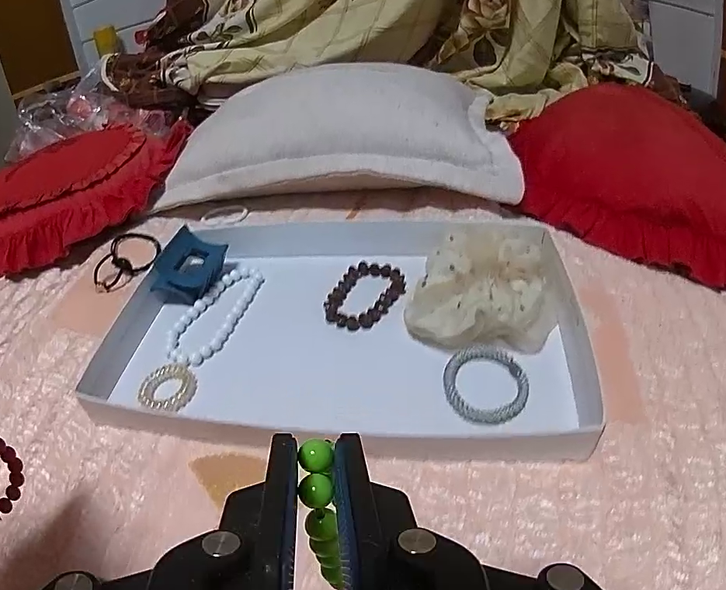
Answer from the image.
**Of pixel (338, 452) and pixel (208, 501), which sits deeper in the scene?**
pixel (208, 501)

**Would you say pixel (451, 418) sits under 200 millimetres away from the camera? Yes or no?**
no

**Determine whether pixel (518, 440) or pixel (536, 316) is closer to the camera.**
pixel (518, 440)

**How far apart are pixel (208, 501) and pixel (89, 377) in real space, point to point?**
about 133 millimetres

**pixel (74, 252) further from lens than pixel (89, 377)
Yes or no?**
yes

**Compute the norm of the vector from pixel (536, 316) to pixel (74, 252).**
about 496 millimetres

